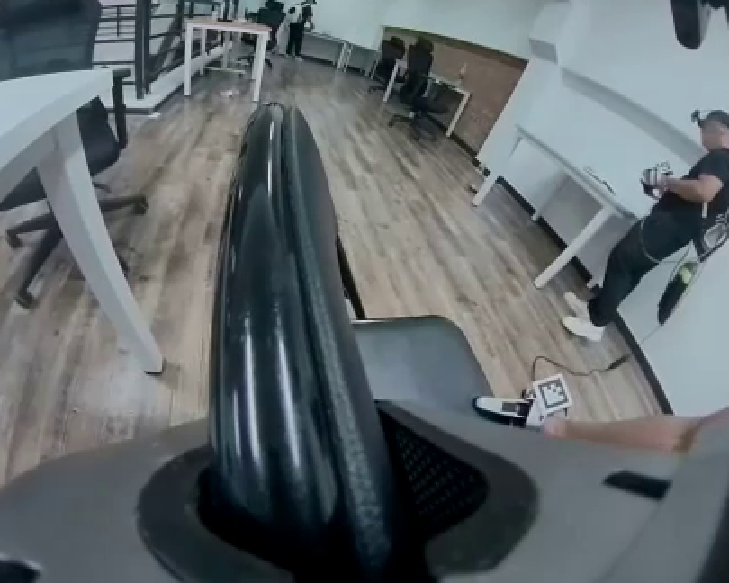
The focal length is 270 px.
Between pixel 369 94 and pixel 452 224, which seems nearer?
pixel 452 224

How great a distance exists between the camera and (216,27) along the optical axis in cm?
158.4

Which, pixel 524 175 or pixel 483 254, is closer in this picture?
pixel 483 254

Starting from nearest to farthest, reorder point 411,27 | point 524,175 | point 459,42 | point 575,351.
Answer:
point 575,351
point 524,175
point 459,42
point 411,27

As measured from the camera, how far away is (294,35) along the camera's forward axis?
14.810ft

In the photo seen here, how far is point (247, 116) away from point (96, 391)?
2.41m

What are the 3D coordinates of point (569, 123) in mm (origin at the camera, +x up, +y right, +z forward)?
(1648, 2137, 2138)

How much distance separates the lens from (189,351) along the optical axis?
76.0 cm

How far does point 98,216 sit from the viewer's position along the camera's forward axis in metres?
0.30

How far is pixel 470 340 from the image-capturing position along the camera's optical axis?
1234 millimetres

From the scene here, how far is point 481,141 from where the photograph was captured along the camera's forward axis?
324.5 centimetres

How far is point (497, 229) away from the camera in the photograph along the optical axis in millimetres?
2142

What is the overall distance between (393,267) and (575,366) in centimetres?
125.4

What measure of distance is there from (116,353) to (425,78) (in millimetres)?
3818

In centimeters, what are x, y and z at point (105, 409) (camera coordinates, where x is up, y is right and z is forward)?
(-36.1, -73.0, 55.1)

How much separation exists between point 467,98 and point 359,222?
3.37 m

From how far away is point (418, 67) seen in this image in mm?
2714

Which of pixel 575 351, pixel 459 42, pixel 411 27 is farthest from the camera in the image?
pixel 411 27

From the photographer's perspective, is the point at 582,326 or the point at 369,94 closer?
the point at 582,326

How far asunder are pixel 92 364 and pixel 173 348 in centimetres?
27.8

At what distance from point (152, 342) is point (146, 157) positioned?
1371mm

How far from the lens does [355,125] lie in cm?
271.0

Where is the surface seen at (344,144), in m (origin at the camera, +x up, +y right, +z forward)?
(1.311, -0.158, 2.209)
